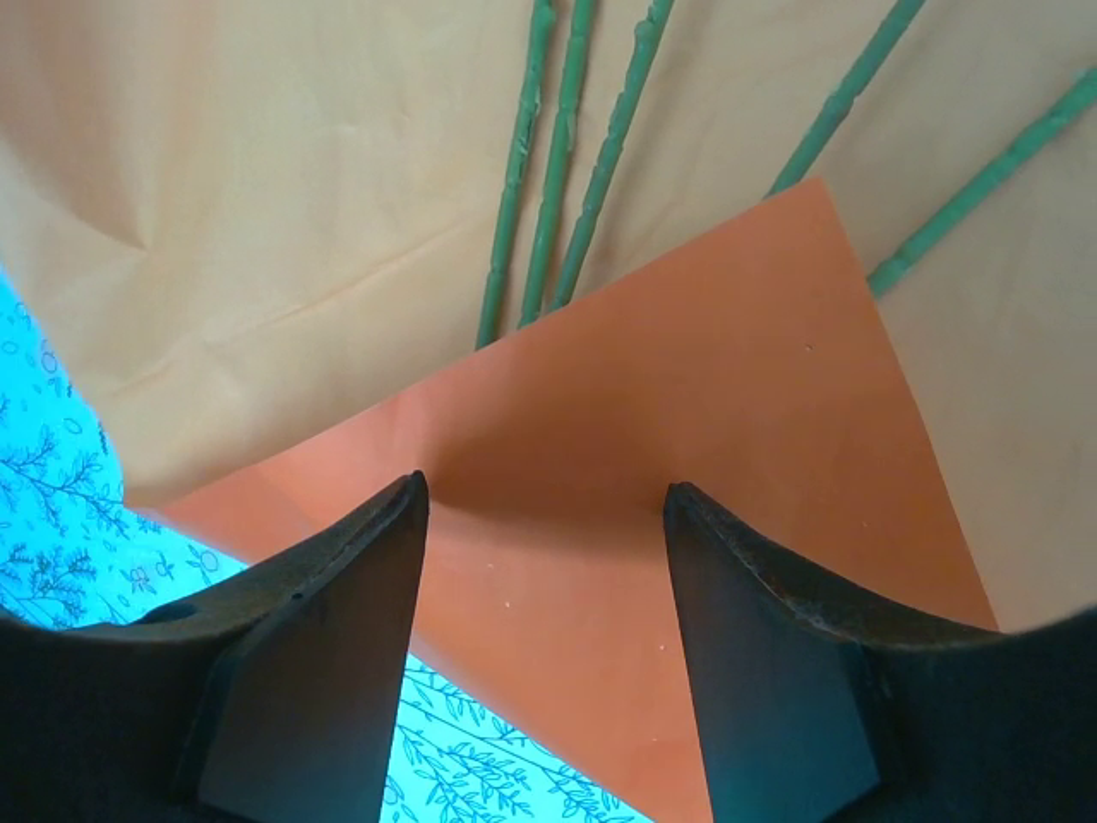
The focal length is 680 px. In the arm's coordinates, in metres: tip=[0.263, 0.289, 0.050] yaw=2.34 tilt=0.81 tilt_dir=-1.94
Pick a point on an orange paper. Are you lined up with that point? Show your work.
Orange paper: pixel (566, 624)
Where the gripper would land if lowered straight down: (569, 479)
Error right in the image ≈ -0.006 m
Error up in the image ≈ -0.043 m
Image right, in the arm's axes = (cos(yaw), sin(yaw)) = (cos(2.34), sin(2.34)) = (-0.696, 0.718)
Image up, in the arm's axes = (-sin(yaw), cos(yaw)) = (-0.718, -0.696)
Move = error right · image right + error up · image up = -0.006 · (-0.696, 0.718) + (-0.043) · (-0.718, -0.696) = (0.035, 0.026) m
New position = tip + move = (0.263, 0.289) + (0.035, 0.026) = (0.298, 0.315) m
Distance to move = √(0.035² + 0.026²) = 0.044 m
Lined up (within 0.02 m)? 0.044 ≥ 0.02, so no
